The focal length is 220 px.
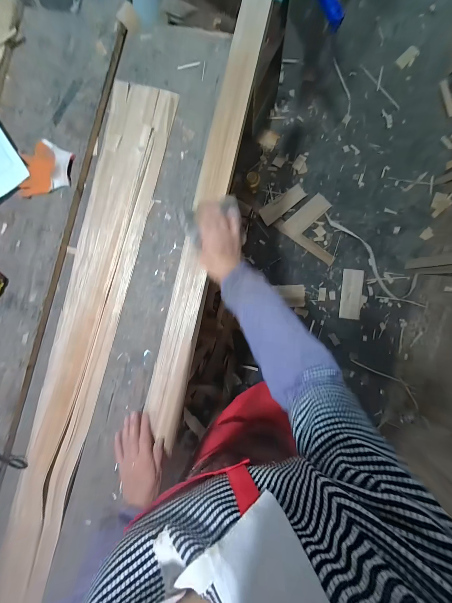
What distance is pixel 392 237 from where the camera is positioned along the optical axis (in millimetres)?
1315

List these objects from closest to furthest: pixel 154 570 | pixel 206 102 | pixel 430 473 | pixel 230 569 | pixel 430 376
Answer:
pixel 230 569 < pixel 154 570 < pixel 206 102 < pixel 430 473 < pixel 430 376

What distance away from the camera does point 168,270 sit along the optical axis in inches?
20.04

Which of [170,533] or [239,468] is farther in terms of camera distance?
[239,468]

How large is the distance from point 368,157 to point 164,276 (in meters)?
1.532

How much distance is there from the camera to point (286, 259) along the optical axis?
4.360 feet

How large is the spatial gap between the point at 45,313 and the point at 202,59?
2.277 feet

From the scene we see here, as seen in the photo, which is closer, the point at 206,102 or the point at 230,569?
the point at 230,569

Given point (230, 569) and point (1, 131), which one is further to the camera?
point (1, 131)

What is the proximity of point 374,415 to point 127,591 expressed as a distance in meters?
1.495

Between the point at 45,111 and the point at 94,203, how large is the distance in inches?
11.20

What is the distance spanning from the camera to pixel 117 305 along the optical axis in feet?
1.699

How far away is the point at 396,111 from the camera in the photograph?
1378mm

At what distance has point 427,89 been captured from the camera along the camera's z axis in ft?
4.370

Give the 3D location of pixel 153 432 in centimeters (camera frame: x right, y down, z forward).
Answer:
(-15.3, 27.7, 47.2)

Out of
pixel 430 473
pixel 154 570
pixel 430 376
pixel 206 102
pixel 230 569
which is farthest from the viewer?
pixel 430 376

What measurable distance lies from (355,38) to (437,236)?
1.304 meters

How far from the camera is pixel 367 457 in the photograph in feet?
0.651

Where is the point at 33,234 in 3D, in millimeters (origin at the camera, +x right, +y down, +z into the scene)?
(-455, -158, 526)

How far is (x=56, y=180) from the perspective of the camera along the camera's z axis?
50.5cm

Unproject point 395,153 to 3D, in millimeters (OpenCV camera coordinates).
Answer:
(1021, -888, 1339)

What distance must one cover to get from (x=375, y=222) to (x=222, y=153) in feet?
4.037

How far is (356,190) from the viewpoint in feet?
4.396
